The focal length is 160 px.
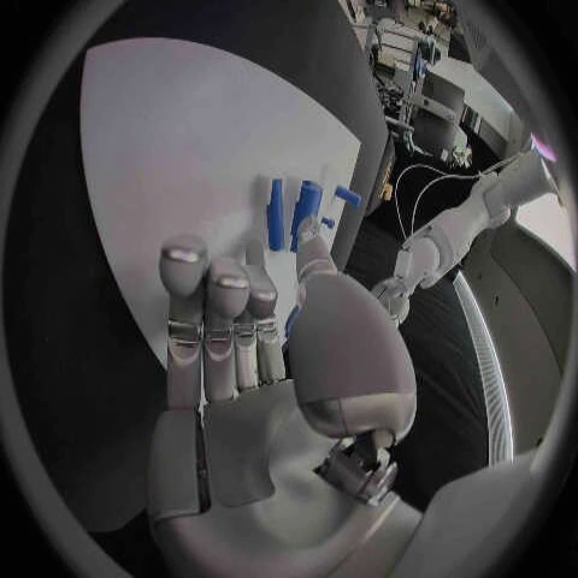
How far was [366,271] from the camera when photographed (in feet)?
5.19

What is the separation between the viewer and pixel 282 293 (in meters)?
0.25

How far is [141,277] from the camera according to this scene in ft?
0.24

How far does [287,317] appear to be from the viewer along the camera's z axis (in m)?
0.32

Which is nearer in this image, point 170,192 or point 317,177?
point 170,192

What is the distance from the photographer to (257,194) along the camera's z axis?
0.12 metres

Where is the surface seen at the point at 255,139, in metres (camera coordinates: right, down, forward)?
(-0.021, -0.087, 0.098)

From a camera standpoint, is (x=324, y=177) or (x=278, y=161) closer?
(x=278, y=161)

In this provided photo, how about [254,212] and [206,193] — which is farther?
[254,212]

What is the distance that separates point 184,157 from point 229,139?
0.102ft

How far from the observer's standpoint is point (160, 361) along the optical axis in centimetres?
10.8

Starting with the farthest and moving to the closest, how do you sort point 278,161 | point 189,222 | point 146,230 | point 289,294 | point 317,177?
point 289,294 → point 317,177 → point 278,161 → point 189,222 → point 146,230

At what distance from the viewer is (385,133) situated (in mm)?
431

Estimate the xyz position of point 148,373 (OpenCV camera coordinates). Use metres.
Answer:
(-0.117, 0.059, 0.103)

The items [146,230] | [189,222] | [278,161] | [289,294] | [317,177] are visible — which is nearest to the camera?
[146,230]

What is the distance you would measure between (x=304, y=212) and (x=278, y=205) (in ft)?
0.11

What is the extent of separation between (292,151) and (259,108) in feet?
0.17

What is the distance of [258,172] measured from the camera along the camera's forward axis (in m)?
0.12

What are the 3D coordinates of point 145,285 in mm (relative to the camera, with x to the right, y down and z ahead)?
(-86, -1, 78)

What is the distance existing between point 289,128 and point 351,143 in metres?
0.18

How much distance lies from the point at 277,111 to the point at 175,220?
0.330 feet

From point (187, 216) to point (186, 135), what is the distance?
1.53 inches

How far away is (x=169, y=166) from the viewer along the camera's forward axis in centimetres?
6.3
